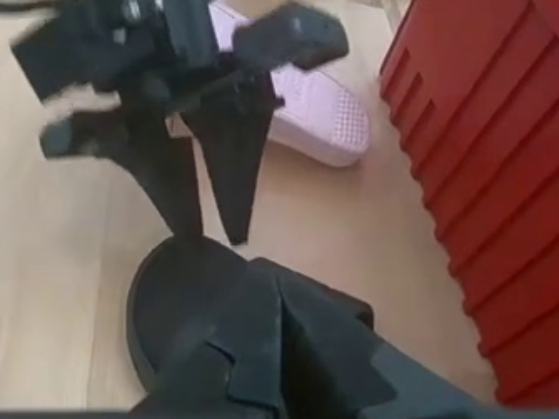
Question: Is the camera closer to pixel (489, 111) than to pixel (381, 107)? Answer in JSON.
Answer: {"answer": true}

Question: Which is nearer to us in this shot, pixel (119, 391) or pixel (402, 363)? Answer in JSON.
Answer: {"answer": "pixel (402, 363)"}

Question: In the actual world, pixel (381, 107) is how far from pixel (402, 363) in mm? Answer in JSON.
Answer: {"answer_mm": 485}

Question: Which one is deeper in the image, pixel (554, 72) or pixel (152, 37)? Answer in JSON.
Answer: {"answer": "pixel (554, 72)"}

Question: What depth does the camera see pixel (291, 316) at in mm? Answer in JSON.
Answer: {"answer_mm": 88}

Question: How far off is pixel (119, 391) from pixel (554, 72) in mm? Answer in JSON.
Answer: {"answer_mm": 312}

